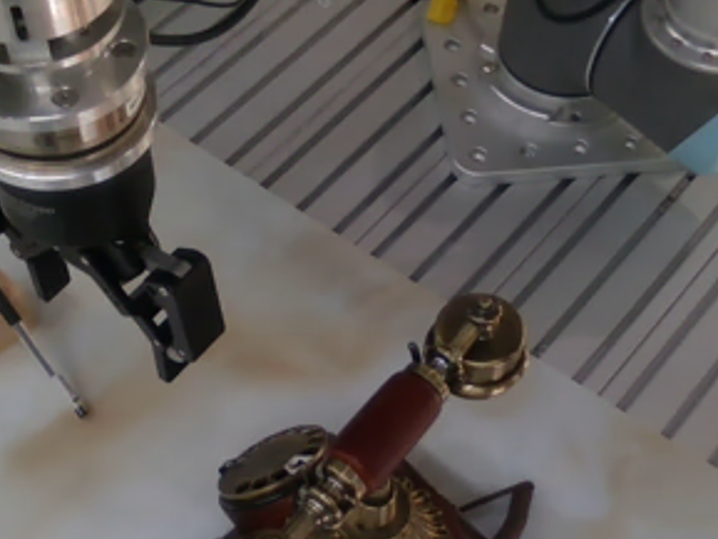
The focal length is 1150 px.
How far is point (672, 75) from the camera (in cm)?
84.9
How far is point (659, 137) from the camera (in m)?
0.906
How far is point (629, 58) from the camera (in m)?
0.888
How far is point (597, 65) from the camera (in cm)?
91.2
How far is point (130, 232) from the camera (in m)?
0.537
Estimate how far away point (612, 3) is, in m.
0.892
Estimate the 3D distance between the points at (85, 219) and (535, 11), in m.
0.559
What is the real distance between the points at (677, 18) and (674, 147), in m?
0.109
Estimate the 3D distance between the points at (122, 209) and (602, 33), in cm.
53.0
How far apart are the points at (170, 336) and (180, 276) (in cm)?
5.5
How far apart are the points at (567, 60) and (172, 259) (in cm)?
52.7
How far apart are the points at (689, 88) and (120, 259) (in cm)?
50.4
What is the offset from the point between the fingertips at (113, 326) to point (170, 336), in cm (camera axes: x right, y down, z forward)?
4.0, 1.1, -6.0
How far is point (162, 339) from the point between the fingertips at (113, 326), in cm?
7.4
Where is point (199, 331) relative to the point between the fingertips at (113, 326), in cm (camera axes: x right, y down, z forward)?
5.6, 0.9, -6.8
